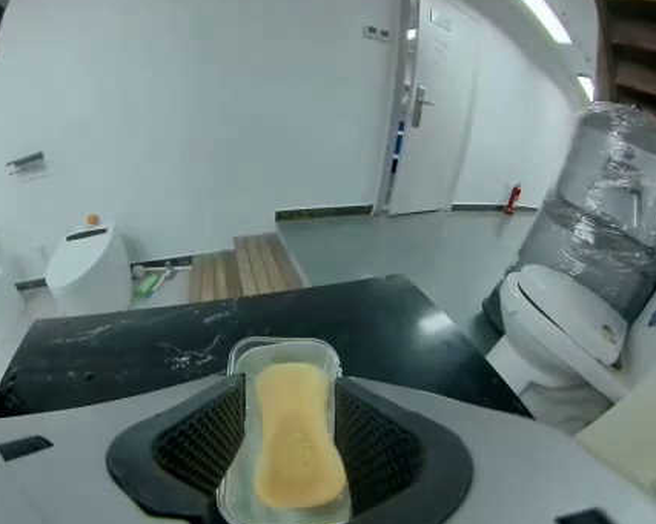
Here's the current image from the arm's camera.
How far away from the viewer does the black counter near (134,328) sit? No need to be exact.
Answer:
About 0.2 m
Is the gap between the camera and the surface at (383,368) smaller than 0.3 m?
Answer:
Yes
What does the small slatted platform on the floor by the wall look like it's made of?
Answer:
It looks like it's made of wooden planks.
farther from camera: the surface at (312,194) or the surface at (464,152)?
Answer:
The surface at (464,152)
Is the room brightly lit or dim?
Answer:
Fairly bright, with ceiling lights on
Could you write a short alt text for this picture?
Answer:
A gripper holds a bar of yellow soap in a clear dish above a black countertop, in a white-walled room with toilets.
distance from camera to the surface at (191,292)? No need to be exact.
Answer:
About 1.4 m
